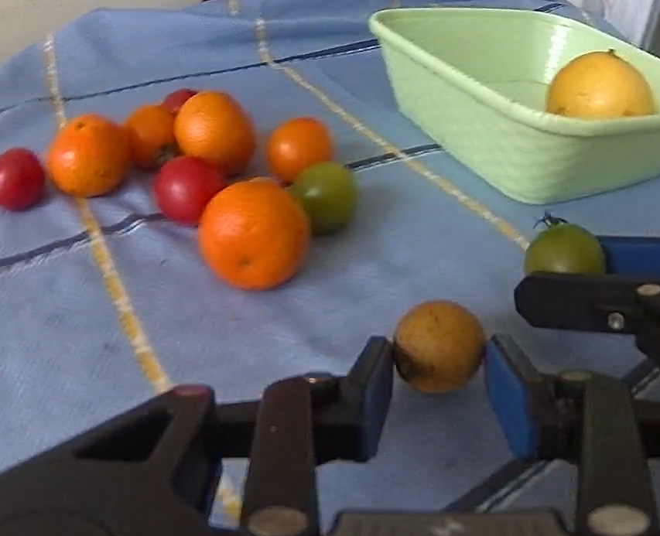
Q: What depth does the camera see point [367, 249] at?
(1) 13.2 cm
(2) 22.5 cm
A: (2)
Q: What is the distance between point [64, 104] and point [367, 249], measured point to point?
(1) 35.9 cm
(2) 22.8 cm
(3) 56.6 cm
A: (2)
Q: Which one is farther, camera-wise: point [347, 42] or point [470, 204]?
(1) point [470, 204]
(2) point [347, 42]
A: (2)
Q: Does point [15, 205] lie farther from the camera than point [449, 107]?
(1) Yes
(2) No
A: (2)
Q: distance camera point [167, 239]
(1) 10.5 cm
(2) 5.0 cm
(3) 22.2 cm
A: (3)
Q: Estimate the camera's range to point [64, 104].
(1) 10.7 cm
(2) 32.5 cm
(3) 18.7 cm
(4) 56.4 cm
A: (2)
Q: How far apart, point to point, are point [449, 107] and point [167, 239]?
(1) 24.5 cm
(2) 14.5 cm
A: (2)
